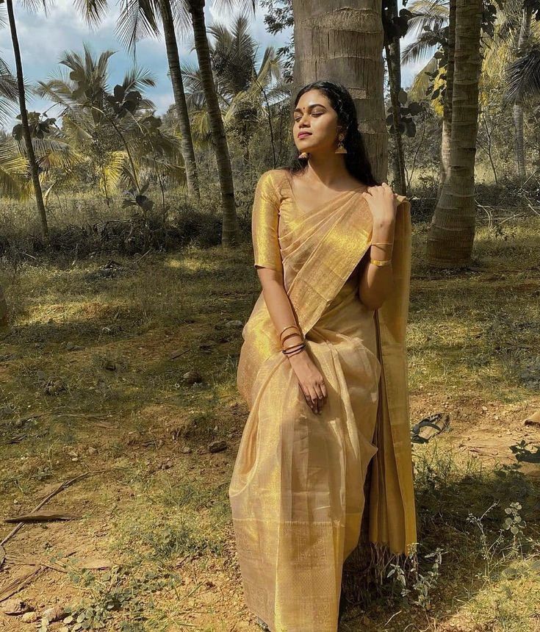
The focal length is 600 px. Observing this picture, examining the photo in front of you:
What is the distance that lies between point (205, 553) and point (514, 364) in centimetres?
280

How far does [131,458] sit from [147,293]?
158 inches

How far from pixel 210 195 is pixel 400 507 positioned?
519 inches

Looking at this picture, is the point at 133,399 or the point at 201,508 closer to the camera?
the point at 201,508

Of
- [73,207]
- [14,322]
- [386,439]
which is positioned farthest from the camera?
[73,207]

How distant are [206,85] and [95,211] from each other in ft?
13.8

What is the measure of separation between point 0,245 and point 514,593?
10.5 meters

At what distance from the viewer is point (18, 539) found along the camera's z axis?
273cm

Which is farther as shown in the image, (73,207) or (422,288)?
(73,207)

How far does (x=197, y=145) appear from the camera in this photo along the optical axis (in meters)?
25.0

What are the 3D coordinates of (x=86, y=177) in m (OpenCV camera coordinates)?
(-7.60, -5.73, 24.69)

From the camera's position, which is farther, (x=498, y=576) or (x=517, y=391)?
(x=517, y=391)

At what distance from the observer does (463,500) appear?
2752mm

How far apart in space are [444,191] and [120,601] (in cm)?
640

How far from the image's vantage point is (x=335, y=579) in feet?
6.10

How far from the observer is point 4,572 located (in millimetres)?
2508

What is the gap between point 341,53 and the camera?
219 centimetres

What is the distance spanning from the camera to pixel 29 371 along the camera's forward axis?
15.6 ft

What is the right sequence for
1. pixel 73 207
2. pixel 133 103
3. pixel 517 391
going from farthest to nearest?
pixel 73 207 → pixel 133 103 → pixel 517 391

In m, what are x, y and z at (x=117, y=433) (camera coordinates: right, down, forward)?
(-0.94, 0.73, 3.69)

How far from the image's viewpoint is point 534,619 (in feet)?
6.63

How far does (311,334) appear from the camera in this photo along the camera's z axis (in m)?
2.01

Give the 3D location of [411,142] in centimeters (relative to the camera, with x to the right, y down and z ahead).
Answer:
(598, -734, 2531)
